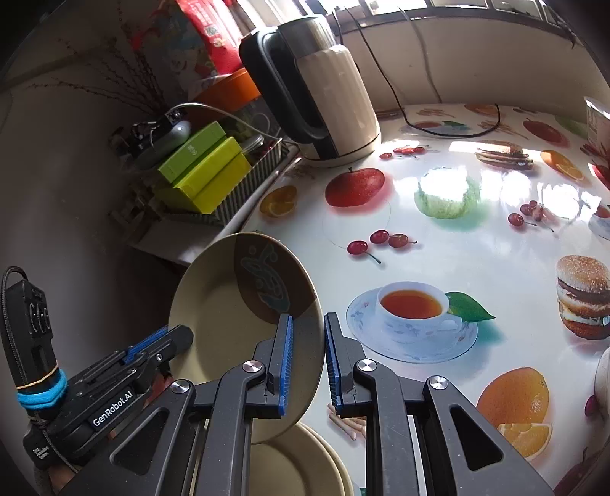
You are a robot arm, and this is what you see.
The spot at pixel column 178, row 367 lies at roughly 14.9 centimetres from the camera.
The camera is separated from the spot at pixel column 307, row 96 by 25.5 centimetres.
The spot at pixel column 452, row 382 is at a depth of 12.1 centimetres.
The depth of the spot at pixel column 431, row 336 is 14.9 centimetres.
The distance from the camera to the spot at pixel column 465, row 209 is 19.4 centimetres.
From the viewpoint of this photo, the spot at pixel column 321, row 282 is 22.5 centimetres away.
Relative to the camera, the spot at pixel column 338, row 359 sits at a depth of 8.3 centimetres.
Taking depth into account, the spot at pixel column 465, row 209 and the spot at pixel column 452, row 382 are 16.6 centimetres apart.
